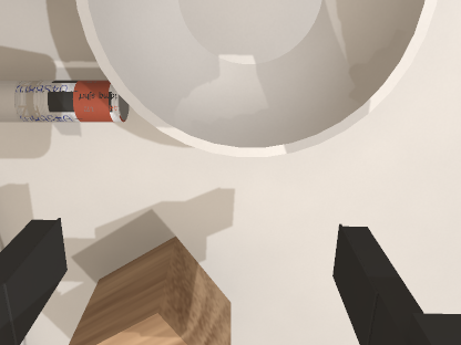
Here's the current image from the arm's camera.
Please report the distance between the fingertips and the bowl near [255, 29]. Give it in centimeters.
7.2 cm
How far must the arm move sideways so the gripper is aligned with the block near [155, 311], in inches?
left by 0.6 in
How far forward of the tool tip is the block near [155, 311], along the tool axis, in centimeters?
1.4 cm
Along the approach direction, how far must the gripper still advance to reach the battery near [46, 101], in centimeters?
3.8 cm
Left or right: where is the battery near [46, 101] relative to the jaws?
left
